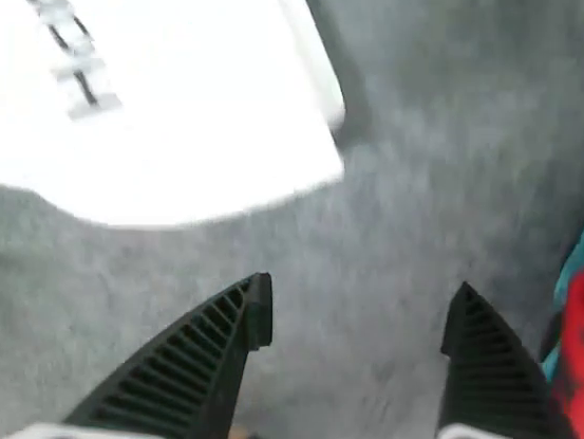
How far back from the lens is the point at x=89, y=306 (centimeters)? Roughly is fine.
24 centimeters

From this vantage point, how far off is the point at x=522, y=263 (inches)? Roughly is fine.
9 inches

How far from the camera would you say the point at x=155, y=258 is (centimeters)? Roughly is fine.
23 centimeters

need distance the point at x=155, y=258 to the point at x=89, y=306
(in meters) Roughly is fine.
0.05 meters

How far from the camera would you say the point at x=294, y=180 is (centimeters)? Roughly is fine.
20 centimeters

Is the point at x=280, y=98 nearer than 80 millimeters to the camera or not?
no

